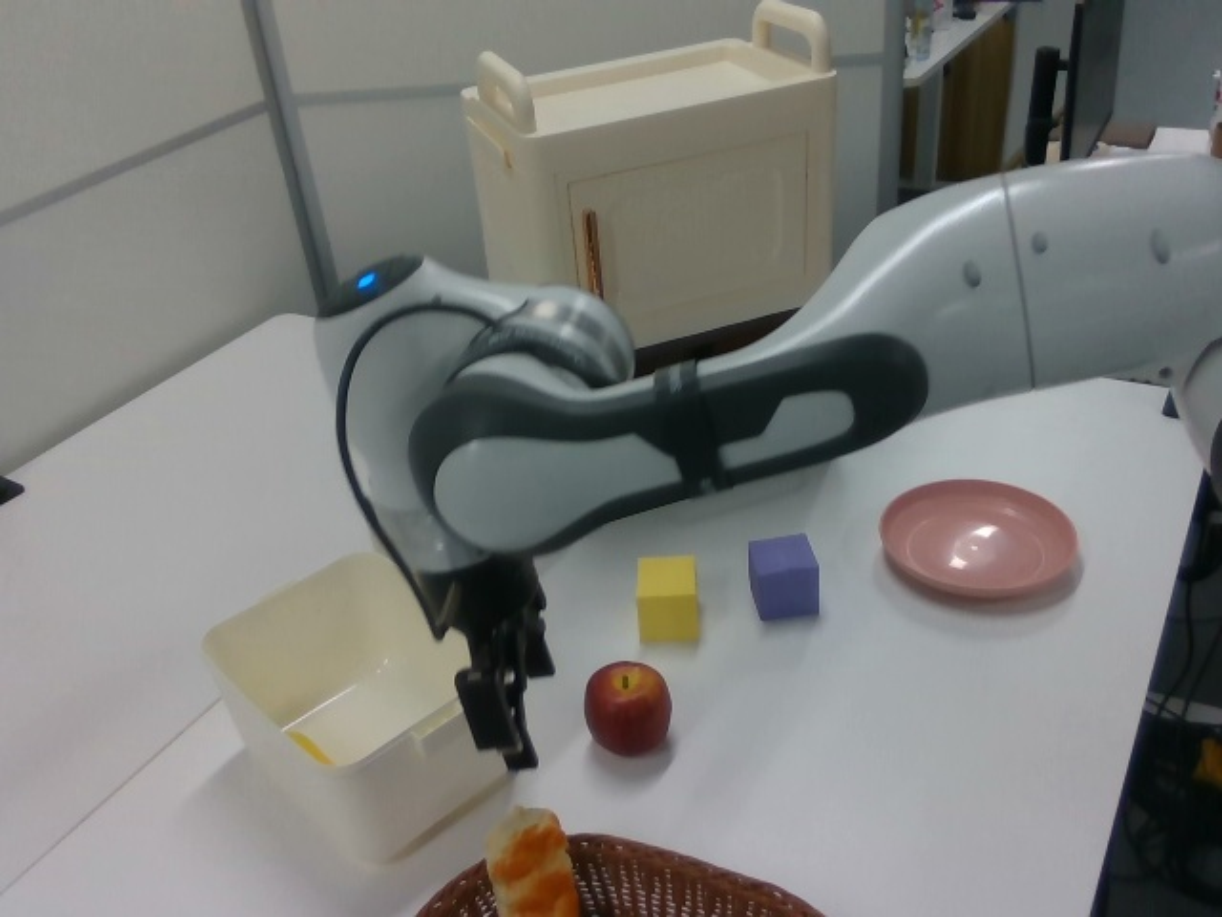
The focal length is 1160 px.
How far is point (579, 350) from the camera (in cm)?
62.4
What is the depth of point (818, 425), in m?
0.552
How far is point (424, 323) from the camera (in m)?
0.645
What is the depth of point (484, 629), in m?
0.747
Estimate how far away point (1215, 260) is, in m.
0.525
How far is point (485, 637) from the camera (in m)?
0.751
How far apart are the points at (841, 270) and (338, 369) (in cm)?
27.9
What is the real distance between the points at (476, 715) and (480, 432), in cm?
25.3
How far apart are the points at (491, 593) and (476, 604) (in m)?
0.012
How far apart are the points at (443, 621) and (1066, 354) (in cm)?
41.2
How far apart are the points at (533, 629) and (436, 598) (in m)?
0.120
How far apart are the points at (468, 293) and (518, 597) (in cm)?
20.8
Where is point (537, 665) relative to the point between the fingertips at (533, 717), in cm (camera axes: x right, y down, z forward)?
0.1, -3.2, 3.2
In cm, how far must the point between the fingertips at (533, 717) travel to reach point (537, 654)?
4.8
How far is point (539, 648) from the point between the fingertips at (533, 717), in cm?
5.1
